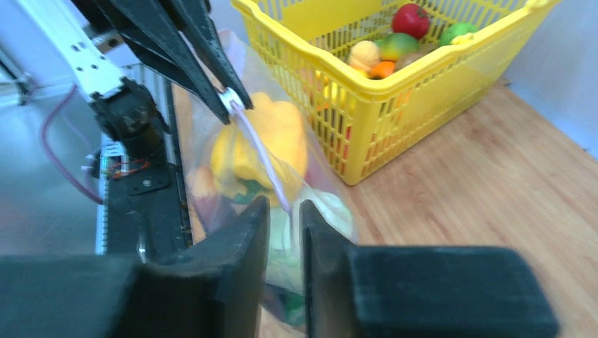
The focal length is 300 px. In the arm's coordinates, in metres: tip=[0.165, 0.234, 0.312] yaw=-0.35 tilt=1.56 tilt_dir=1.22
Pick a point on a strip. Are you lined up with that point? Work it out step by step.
Strip: at (264, 158)
Where the gripper would land if lowered vertically: (293, 329)
Error right in the image ≈ -0.012 m
Error up in the image ≈ 0.030 m
Image right, in the arm's axes = (cos(yaw), sin(yaw)) = (cos(-0.35), sin(-0.35)) = (0.939, -0.343)
Image up, in the arm's axes = (-sin(yaw), cos(yaw)) = (0.343, 0.939)
Move = error right * image right + error up * image up = -0.012 * (0.939, -0.343) + 0.030 * (0.343, 0.939) = (-0.001, 0.032) m
New position = tip + move = (0.165, 0.234) + (-0.001, 0.032) = (0.164, 0.266) m
Distance to move = sqrt((-0.001)^2 + 0.032^2) = 0.032 m
Lined up (within 0.02 m)? 0.032 >= 0.02, so no
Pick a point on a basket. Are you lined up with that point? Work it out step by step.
Basket: at (395, 84)
Where the gripper would land if lowered vertically: (293, 329)
Error right in the image ≈ 0.104 m
Error up in the image ≈ 0.173 m
Image right, in the arm's axes = (cos(yaw), sin(yaw)) = (cos(-0.35), sin(-0.35)) = (0.939, -0.343)
Image up, in the arm's axes = (-sin(yaw), cos(yaw)) = (0.343, 0.939)
Move = error right * image right + error up * image up = 0.104 * (0.939, -0.343) + 0.173 * (0.343, 0.939) = (0.157, 0.127) m
New position = tip + move = (0.165, 0.234) + (0.157, 0.127) = (0.322, 0.361) m
Distance to move = sqrt(0.157^2 + 0.127^2) = 0.202 m
Lined up (within 0.02 m)? 0.202 >= 0.02, so no
